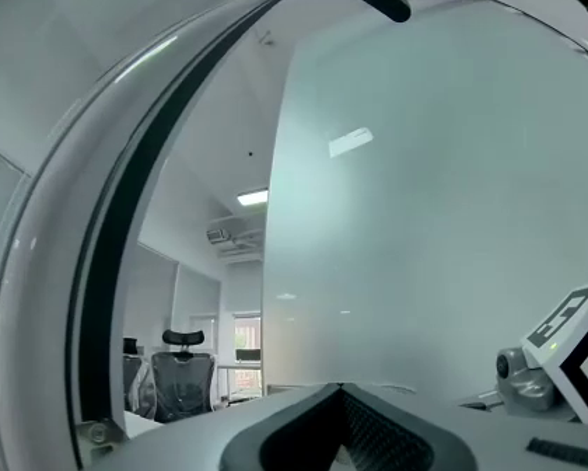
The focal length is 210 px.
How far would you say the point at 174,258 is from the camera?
134.96 inches

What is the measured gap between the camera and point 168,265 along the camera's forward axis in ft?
10.869

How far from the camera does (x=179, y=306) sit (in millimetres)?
3314

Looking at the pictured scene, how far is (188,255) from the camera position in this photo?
373.8 centimetres

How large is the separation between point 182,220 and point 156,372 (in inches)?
109.97

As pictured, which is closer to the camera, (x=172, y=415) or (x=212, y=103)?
(x=172, y=415)

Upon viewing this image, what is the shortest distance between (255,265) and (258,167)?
2.117m

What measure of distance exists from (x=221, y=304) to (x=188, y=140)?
3.086m

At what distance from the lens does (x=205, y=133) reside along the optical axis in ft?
9.754

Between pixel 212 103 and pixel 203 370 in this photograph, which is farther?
pixel 212 103

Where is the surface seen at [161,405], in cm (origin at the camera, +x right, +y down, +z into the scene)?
(-112.7, 123.9, 124.4)

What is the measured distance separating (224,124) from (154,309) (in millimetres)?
2763

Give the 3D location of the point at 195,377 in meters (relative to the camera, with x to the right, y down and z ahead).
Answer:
(-0.879, 1.117, 1.474)

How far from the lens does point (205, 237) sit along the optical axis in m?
4.222

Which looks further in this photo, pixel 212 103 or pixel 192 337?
pixel 212 103

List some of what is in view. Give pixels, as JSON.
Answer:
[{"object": "frosted pane", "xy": [480, 191]}]

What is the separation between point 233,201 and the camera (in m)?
4.255

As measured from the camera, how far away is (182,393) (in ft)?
4.464
